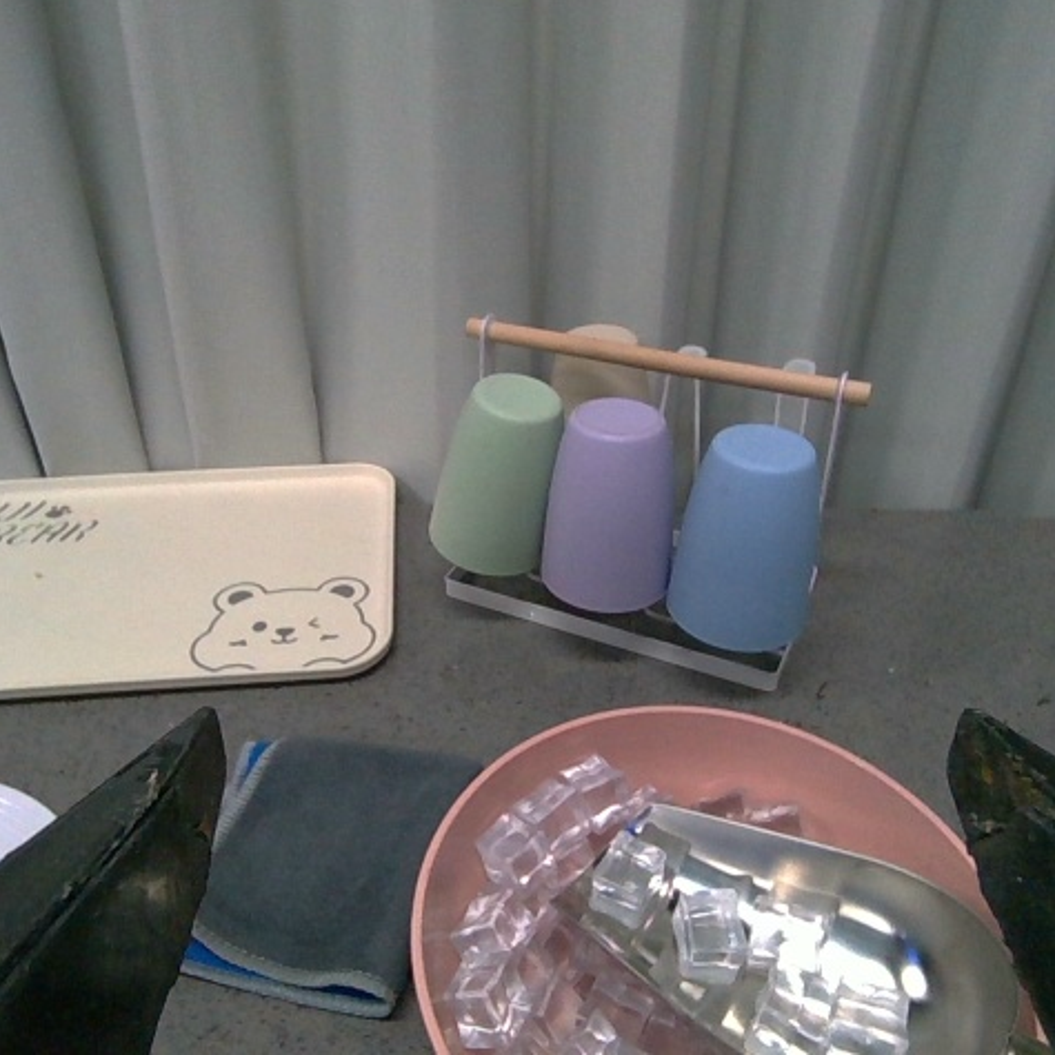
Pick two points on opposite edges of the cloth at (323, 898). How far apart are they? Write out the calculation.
Physical size ≈ 13.0 cm
Opposite edges: (298, 1002), (360, 746)
Apparent size = √((360 - 298)² + (1002 - 746)²) = 263 px
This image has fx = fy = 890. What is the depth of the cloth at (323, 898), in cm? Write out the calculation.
Distance from the camera = focal length × physical size / apparent size = 890 × 13.0 / 263 = 44.0 cm
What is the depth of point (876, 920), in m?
0.29
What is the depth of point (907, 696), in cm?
53.0
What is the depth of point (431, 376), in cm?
68.3
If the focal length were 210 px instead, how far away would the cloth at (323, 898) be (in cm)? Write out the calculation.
Distance from the camera = focal length × physical size / apparent size = 210 × 13.0 / 263 = 10.4 cm
